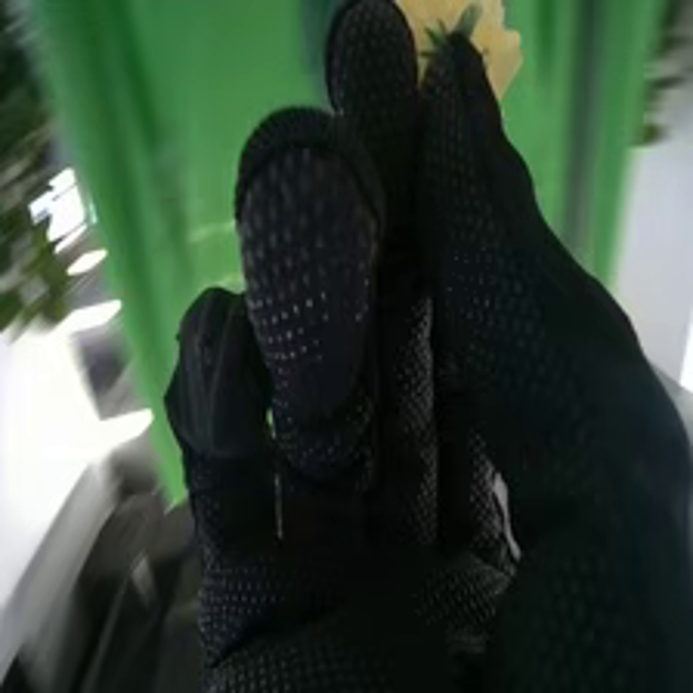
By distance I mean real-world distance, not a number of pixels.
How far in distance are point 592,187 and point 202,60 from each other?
1.302m

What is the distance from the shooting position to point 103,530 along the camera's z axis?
3.717 meters

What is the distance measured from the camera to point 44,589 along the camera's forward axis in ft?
9.898

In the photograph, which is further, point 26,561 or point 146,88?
point 26,561

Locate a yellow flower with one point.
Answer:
(496, 54)

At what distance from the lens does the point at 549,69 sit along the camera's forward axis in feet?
3.670

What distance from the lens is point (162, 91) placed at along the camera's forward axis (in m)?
1.030

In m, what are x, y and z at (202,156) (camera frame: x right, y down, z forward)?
(-0.468, -0.336, 1.105)

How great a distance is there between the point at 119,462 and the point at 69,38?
3.694 metres

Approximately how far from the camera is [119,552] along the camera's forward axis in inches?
136.37

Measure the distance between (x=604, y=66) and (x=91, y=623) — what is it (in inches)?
178.06

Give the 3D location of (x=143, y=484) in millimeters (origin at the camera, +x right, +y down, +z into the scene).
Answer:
(-2340, 894, 3942)

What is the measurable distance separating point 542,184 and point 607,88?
0.765ft

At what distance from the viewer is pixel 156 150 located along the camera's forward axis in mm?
1059

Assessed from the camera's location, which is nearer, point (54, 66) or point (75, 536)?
point (54, 66)

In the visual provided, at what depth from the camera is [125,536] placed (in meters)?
3.569

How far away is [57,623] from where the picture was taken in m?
3.064
